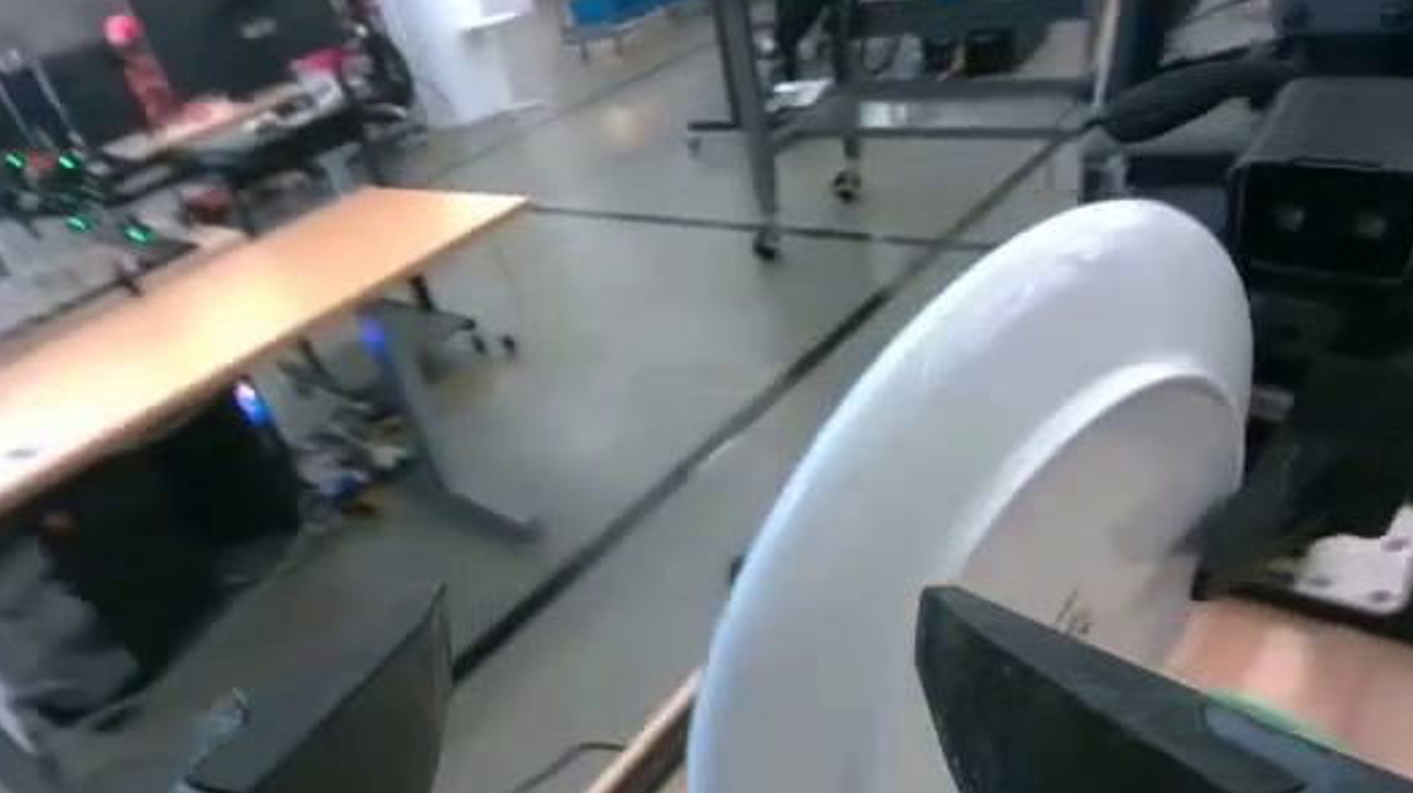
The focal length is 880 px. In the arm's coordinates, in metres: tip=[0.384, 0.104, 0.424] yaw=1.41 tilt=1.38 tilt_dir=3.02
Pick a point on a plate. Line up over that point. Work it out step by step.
Plate: pixel (851, 583)
Going straight down, the gripper lands: below the picture
Gap right in the picture: about 0.027 m
Gap up in the picture: about 0.045 m
Picture right, in the arm's axes = (cos(yaw), sin(yaw)) = (cos(1.41), sin(1.41)) = (0.160, 0.987)
Picture up, in the arm's axes = (-sin(yaw), cos(yaw)) = (-0.987, 0.160)
Move = gap right * picture right + gap up * picture up = 0.027 * (0.160, 0.987) + 0.045 * (-0.987, 0.160) = (-0.040, 0.034) m
Goal = tip + move = (0.384, 0.104) + (-0.040, 0.034) = (0.344, 0.138) m
Distance to move = sqrt((-0.040)^2 + 0.034^2) = 0.052 m
Lined up to begin with (within 0.02 m)? 0.052 >= 0.02, so no
